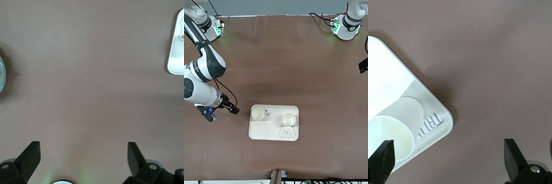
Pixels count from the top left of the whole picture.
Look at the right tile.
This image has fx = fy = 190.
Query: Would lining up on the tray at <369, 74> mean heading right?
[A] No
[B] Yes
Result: [A]
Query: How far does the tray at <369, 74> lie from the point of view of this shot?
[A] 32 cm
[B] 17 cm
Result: [A]
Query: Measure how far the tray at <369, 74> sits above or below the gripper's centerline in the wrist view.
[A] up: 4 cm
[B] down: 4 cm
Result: [A]
